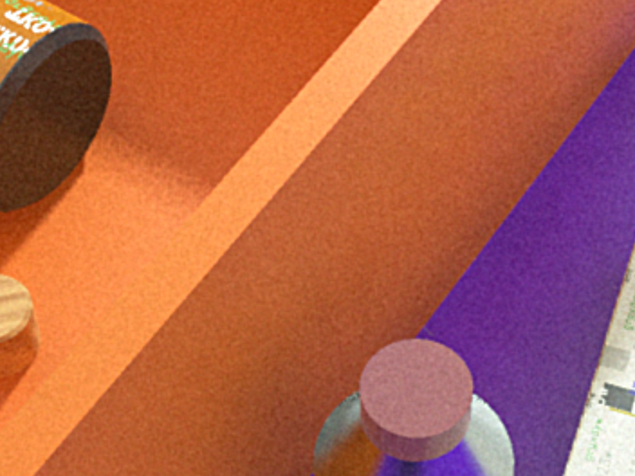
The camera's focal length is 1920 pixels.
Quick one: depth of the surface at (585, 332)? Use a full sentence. The photo places the surface at (585, 332) at a depth of 675 millimeters.
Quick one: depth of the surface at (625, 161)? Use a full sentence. The photo places the surface at (625, 161) at a depth of 718 millimeters.
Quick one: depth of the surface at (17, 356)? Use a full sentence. The photo places the surface at (17, 356) at a depth of 659 millimeters.
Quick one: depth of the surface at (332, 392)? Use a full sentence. The photo places the surface at (332, 392) at a depth of 623 millimeters.
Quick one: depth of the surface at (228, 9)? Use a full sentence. The photo places the surface at (228, 9) at a depth of 761 millimeters.
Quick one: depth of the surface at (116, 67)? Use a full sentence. The photo places the surface at (116, 67) at a depth of 745 millimeters.
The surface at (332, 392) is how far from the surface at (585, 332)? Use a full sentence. The distance from the surface at (585, 332) to the surface at (332, 392) is 105 millimeters.
